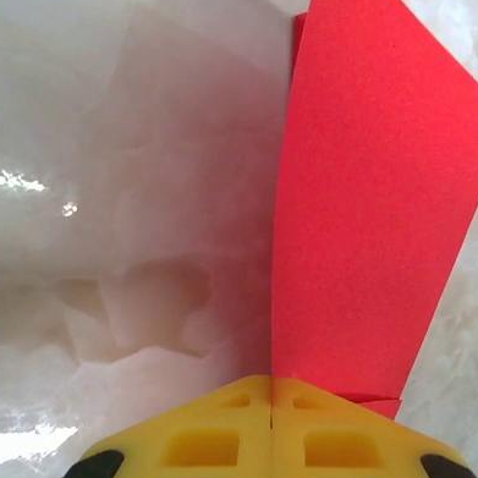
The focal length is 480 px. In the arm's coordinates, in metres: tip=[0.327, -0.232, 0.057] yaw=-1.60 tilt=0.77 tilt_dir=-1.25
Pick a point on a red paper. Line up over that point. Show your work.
Red paper: pixel (341, 306)
Going straight down, the gripper lands at: (161, 329)
Gap right in the picture ~ 0.046 m
Gap up in the picture ~ 0.000 m
Picture right, in the arm's axes = (cos(yaw), sin(yaw)) = (cos(-1.60), sin(-1.60)) = (-0.029, -1.000)
Picture up, in the arm's axes = (-sin(yaw), cos(yaw)) = (1.000, -0.029)
Move = gap right * picture right + gap up * picture up = 0.046 * (-0.029, -1.000) + 0.000 * (1.000, -0.029) = (-0.001, -0.046) m
Goal = tip + move = (0.327, -0.232) + (-0.001, -0.046) = (0.326, -0.278) m
Distance to move = sqrt((-0.001)**2 + (-0.046)**2) = 0.046 m
Lined up already (within 0.02 m)? 0.046 >= 0.02, so no
